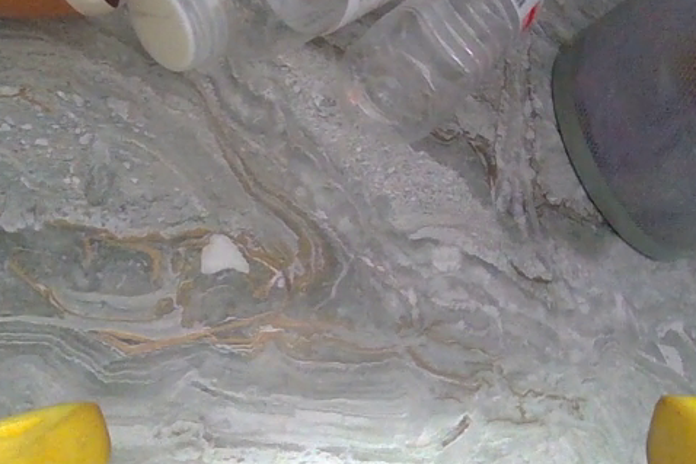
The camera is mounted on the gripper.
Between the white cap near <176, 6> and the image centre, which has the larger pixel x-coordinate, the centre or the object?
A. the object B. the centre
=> B
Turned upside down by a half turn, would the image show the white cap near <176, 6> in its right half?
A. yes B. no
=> A
